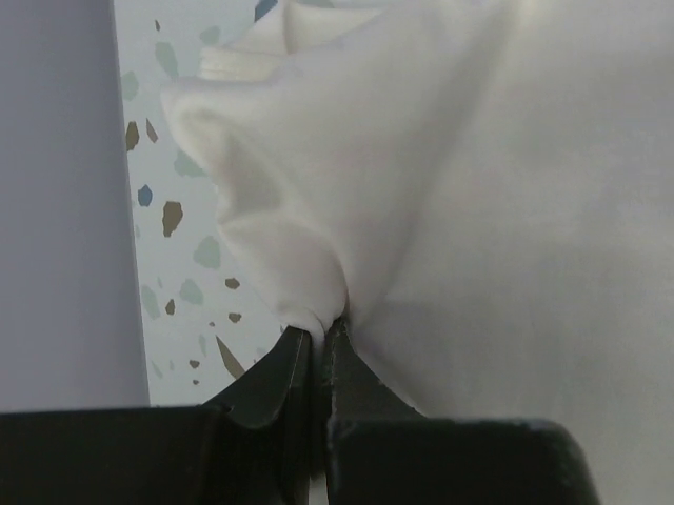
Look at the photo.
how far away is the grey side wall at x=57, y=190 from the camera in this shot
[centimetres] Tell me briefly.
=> Roughly 26.0 centimetres from the viewpoint.
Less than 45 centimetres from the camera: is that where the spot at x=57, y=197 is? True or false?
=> True.
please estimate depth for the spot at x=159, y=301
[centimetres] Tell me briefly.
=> It's 26.7 centimetres away.
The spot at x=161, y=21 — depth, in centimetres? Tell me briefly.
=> Somewhere near 20.5 centimetres.
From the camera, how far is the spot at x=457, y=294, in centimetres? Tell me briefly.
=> The spot at x=457, y=294 sits about 14.8 centimetres away.
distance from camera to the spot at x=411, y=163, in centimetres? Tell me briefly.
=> Maybe 13.8 centimetres.
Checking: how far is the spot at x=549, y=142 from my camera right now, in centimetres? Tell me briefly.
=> Estimated at 12.4 centimetres.
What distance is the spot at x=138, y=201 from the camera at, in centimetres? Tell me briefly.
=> I'd estimate 25.3 centimetres.
